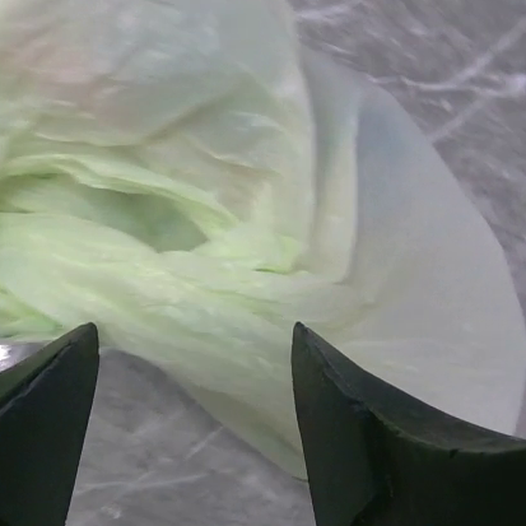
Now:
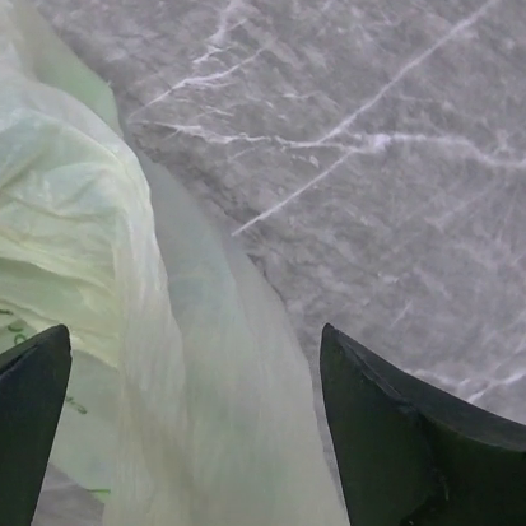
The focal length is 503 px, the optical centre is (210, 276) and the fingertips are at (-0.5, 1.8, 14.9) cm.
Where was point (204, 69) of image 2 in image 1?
[321, 2]
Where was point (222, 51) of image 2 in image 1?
out of view
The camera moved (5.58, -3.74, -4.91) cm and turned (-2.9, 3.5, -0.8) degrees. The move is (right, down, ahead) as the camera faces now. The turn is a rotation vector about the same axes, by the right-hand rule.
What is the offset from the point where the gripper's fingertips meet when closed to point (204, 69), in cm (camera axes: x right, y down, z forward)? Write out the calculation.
Match in image 1: (321, 2)
Lens distortion: small
With the camera's turn undone = (321, 2) rotated by (2.9, -3.5, 0.8) degrees = (296, -27)
Parallax in y = -27 − 69 = -96 px
Pixels from centre = -27 − 276 = -303 px
Depth = (focal length × move down − pixels from centre × move ahead) ÷ parallax = (503 × (-3.74) − (-303) × (-4.91)) ÷ (-96) = (-1881.22 − 1487.73) ÷ (-96) = -3368.95 ÷ (-96) = 35.1 cm
Right of the camera ≈ -0.4 cm
Down from the camera ≈ -14.6 cm
From the fingertips = (right, down, depth) − fingertips = (-0.4, -14.6, 35.1) − (-0.5, 1.8, 14.9) = (0.1, -16.4, 20.2) cm
Between the fingers? no
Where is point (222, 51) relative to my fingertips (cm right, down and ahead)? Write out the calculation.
Match in image 1: out of view, so can't triangulate
Depth ≈ 34.8 cm
Right of the camera = (x − centre x) × depth ÷ focal length = (222 − 210) × 34.8 ÷ 503 = 0.8 cm
Down from the camera = (y − centre y) × depth ÷ focal length = (51 − 276) × 34.8 ÷ 503 = -15.6 cm
From the fingertips = (right, down, depth) − fingertips = (0.8, -15.6, 34.8) − (-0.5, 1.8, 14.9) = (1.3, -17.4, 19.9) cm
Between the fingers? no
